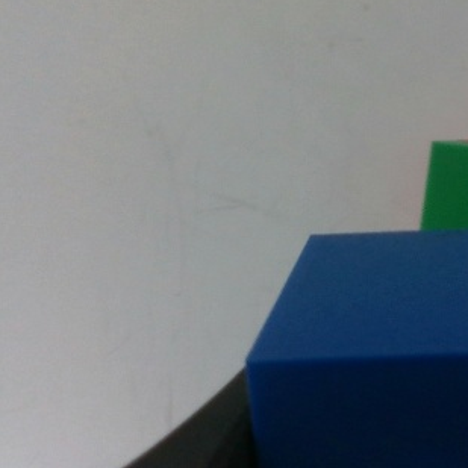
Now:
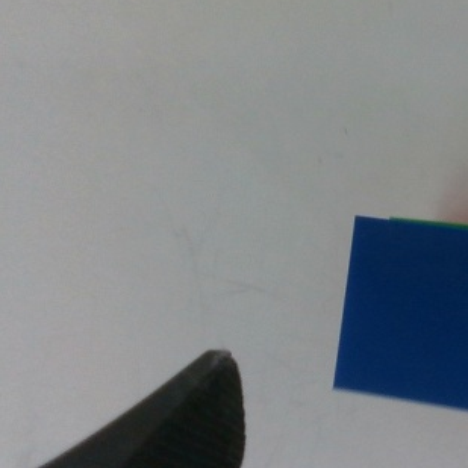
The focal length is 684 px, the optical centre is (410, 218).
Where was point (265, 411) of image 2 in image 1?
hidden
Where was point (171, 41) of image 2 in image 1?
out of view
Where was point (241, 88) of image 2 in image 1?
out of view
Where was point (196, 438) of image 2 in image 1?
on the gripper
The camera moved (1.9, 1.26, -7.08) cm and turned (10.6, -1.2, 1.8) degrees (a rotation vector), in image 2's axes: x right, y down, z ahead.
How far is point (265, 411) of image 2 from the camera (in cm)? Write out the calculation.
Match in image 1: hidden, so can't triangulate
Depth by eye: about 33.7 cm
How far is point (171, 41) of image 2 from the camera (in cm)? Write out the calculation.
Match in image 1: out of view, so can't triangulate
Depth by eye: about 36.1 cm
